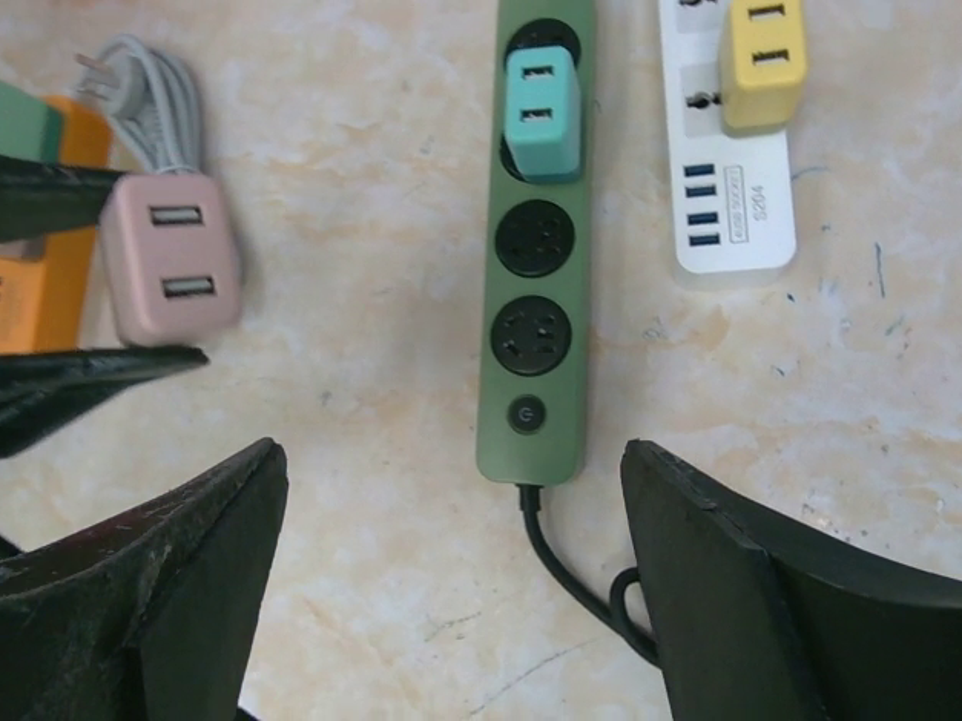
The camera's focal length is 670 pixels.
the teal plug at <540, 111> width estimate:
0.03 metres
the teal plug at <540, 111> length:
0.05 metres
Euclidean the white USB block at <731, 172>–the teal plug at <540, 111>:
0.09 metres
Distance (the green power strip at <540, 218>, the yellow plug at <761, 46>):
0.11 metres
